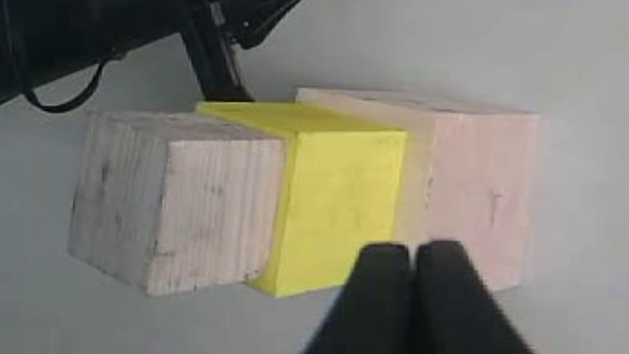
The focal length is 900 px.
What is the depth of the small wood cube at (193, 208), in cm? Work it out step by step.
Physical size ≈ 7.0 cm
Endpoints: (78, 189), (274, 222)
Size in the image = √((274 - 78)² + (222 - 189)²) = 199 px
Distance from the camera = focal length × physical size / size in the image = 900 × 7.0 / 199 = 31.7 cm
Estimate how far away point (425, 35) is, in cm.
47.1
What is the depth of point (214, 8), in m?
0.416
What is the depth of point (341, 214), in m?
0.350
